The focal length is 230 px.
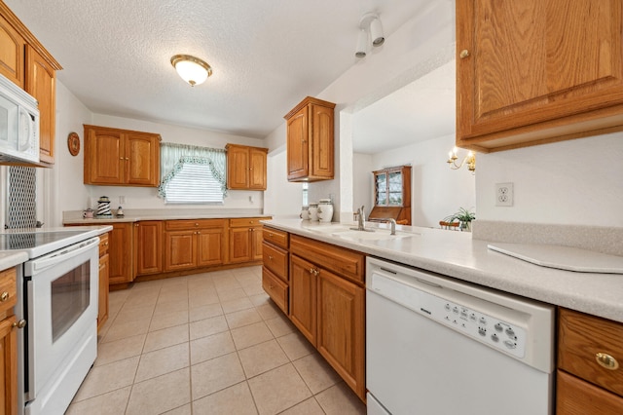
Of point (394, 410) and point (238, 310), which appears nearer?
point (394, 410)

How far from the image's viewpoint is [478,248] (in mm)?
1008

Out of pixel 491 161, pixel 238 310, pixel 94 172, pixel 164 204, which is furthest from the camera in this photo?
pixel 164 204

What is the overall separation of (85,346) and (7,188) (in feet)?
5.46

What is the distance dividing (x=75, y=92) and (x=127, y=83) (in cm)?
81

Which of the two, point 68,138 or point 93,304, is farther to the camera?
point 68,138

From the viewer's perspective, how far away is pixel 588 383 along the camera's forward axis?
51 cm

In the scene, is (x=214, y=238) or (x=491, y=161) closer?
(x=491, y=161)

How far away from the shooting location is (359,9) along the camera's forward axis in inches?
62.8

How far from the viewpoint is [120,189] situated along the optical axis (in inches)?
140

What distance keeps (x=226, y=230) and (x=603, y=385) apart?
3866 mm

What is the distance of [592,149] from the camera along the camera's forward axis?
914 mm

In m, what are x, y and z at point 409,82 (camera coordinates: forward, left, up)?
(1.83, -0.78, 1.00)

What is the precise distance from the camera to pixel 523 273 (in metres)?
0.65

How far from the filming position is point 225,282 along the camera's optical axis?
3254 millimetres

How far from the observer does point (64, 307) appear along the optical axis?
121 cm

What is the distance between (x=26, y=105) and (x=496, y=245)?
107 inches

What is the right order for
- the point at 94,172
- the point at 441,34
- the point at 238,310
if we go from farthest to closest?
the point at 94,172, the point at 238,310, the point at 441,34

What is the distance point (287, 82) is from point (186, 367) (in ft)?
8.97

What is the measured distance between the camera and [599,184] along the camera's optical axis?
0.90m

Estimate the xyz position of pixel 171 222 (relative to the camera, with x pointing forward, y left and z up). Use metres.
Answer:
(3.41, 2.07, -0.22)

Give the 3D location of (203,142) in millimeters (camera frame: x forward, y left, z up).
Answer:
(4137, 1937, 1166)

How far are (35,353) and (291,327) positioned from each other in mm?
1534
